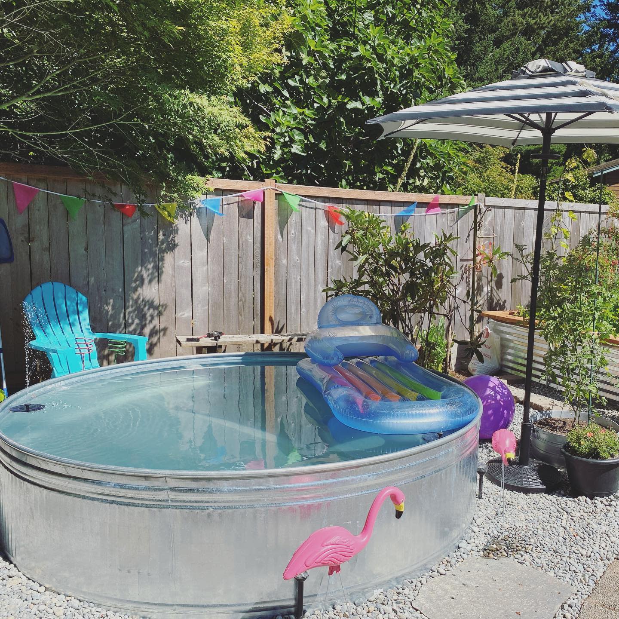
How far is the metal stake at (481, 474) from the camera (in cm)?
328.3
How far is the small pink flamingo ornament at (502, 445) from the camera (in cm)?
310.4
